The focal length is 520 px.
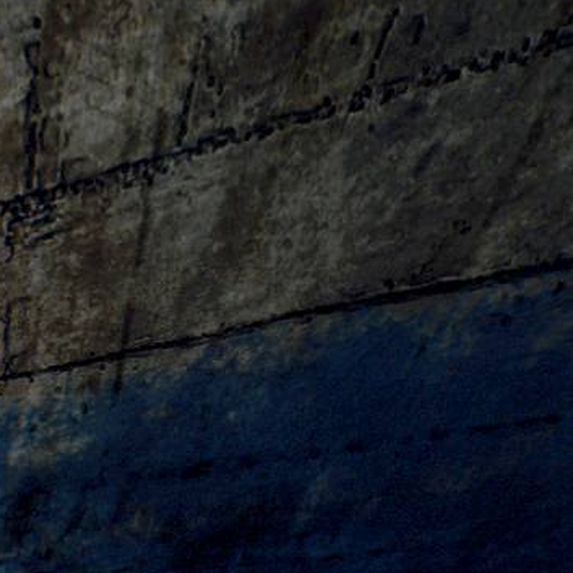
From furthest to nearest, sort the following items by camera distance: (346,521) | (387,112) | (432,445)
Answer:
(346,521), (432,445), (387,112)

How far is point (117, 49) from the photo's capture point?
67 cm

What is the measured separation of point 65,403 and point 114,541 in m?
0.37

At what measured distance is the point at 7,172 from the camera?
2.54ft

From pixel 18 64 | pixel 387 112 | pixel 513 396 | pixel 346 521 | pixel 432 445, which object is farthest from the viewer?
pixel 346 521

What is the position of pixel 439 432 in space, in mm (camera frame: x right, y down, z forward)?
(257, 245, 849)

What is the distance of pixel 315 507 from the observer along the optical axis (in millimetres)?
974

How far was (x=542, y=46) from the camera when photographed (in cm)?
58

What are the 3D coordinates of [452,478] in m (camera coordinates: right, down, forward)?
(0.29, 0.34, 0.89)

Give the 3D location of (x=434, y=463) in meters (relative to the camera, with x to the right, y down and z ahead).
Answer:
(0.26, 0.31, 0.88)

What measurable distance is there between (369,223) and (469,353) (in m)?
0.26

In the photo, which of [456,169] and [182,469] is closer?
[456,169]

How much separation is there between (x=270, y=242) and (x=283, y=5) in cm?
30

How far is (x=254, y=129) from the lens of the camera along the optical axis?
2.25ft

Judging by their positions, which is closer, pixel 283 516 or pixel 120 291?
pixel 120 291

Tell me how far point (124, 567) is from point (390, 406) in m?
0.74

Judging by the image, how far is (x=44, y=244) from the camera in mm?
818

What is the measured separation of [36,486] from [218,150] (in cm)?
81

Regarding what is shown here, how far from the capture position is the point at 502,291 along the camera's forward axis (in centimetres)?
72

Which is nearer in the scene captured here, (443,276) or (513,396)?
(443,276)

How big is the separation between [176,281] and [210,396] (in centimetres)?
22

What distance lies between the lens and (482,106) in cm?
62

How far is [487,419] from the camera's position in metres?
0.82
